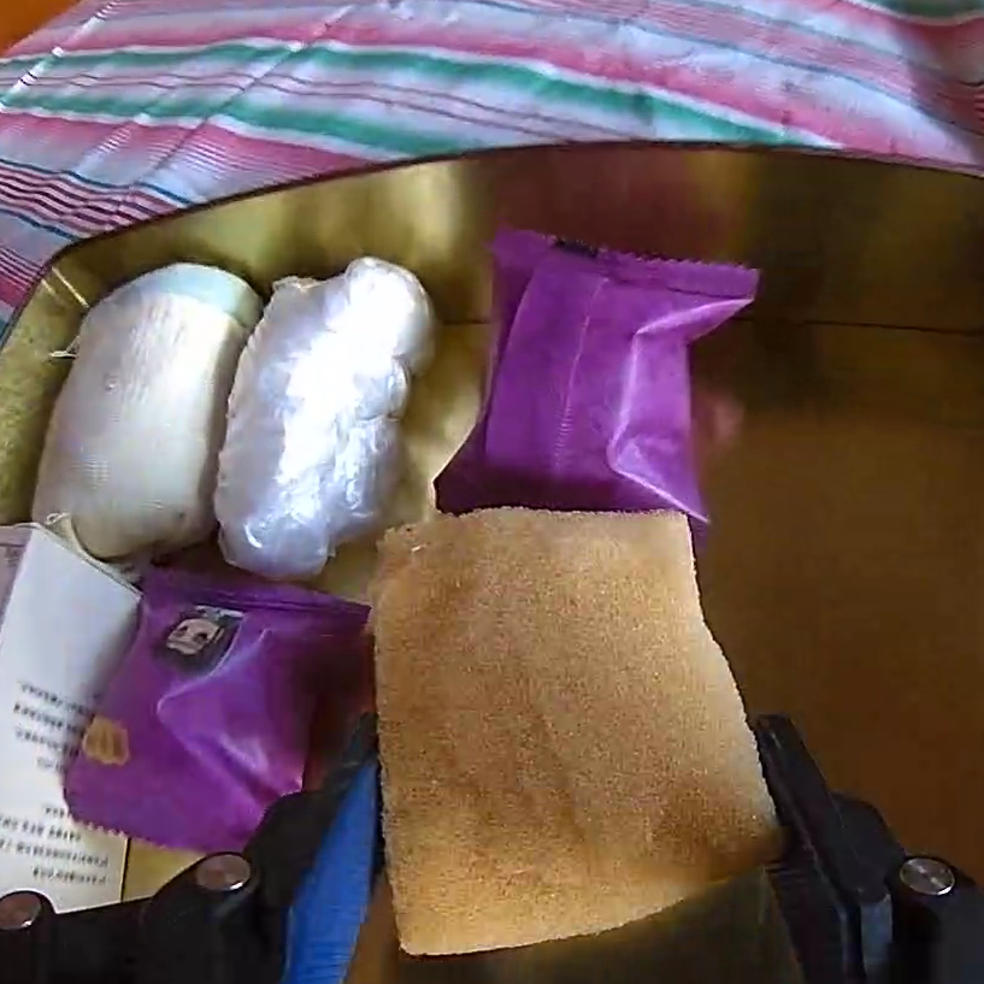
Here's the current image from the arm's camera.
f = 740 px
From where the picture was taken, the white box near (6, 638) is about 10.8 centimetres away.
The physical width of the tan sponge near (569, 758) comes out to 5.3 centimetres.
